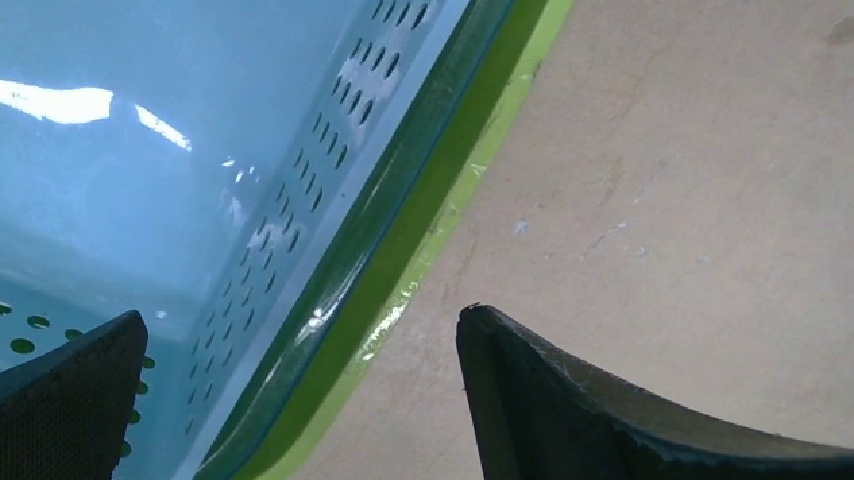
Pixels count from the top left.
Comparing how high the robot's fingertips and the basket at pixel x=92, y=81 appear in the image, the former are lower.
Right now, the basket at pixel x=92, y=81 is 16 centimeters from the gripper tips.
